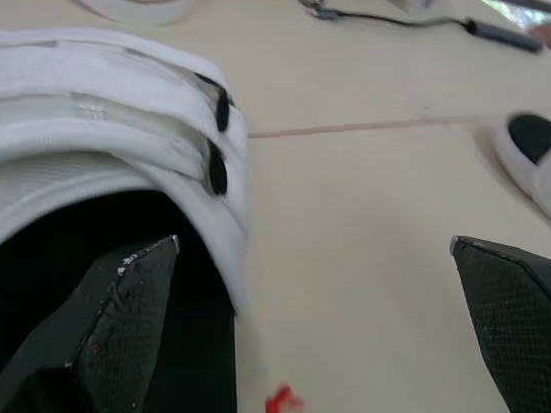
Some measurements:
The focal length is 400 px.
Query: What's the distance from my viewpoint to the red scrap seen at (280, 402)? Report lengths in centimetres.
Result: About 13.5 cm.
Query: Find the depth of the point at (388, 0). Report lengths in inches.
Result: Maybe 19.2 in.
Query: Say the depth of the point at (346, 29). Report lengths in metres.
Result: Its depth is about 0.387 m.
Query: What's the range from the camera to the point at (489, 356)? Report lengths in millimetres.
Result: I'd estimate 81 mm.
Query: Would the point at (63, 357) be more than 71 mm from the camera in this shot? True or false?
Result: false
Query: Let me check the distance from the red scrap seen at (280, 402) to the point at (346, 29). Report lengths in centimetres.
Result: Around 35.3 cm.
